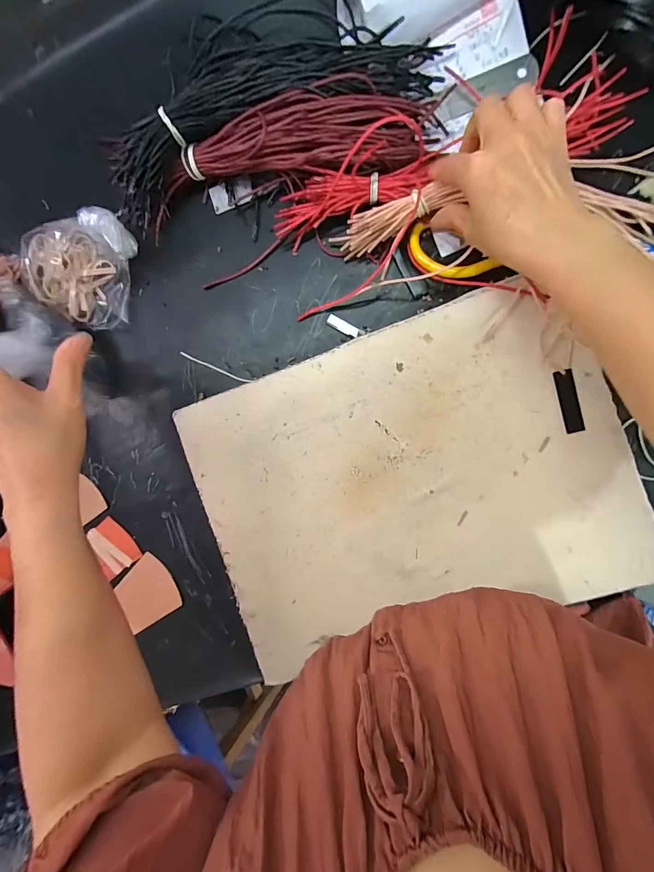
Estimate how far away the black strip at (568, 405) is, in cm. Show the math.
Edge pixels: (562, 371), (576, 433)
True size ≈ 5.7 cm
Apparent size = √((576 − 562)² + (433 − 371)²) = 64 px
Focal length ≈ 370 px
Depth = focal length × true size ÷ apparent size = 370 × 5.7 ÷ 64 = 33.0 cm
